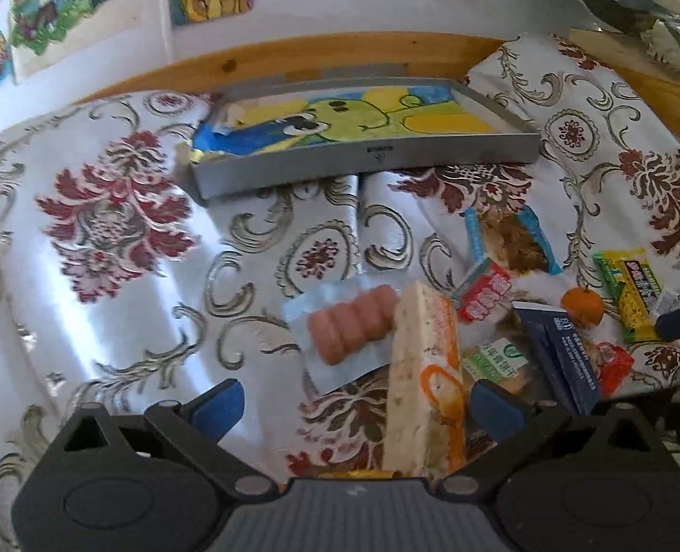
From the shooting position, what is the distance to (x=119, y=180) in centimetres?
28.3

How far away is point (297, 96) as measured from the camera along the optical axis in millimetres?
481

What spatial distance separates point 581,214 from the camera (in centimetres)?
30.6

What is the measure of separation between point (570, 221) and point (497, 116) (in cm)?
17.9

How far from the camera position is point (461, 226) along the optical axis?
0.295 metres

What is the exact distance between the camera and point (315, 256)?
26.9 centimetres

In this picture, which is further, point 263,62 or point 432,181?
point 263,62

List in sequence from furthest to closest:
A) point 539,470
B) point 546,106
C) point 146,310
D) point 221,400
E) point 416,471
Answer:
point 546,106, point 146,310, point 416,471, point 221,400, point 539,470

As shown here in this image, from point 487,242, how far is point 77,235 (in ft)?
1.146

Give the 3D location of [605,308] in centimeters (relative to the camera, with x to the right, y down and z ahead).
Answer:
(22.0, 2.4, 23.4)

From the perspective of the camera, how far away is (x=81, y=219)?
24.9cm

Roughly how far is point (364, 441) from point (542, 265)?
0.216m

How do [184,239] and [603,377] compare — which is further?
[184,239]

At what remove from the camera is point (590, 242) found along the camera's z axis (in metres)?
0.294

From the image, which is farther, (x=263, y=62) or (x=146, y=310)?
(x=263, y=62)

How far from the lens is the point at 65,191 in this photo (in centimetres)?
25.3

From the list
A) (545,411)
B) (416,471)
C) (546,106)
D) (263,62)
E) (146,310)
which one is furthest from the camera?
(263,62)

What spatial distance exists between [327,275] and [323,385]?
77 millimetres

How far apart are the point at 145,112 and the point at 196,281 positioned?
0.754 feet

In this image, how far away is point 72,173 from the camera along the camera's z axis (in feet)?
0.868

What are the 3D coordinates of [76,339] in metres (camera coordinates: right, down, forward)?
(-0.173, 0.038, 0.183)

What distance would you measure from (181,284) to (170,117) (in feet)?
0.721

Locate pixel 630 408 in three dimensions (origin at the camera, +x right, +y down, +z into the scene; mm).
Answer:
(80, 36, 69)
